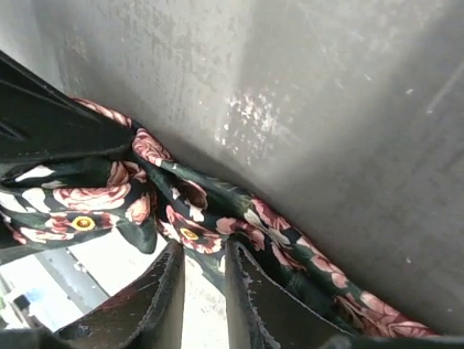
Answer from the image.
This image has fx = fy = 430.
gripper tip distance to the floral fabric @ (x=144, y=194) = 28 millimetres.
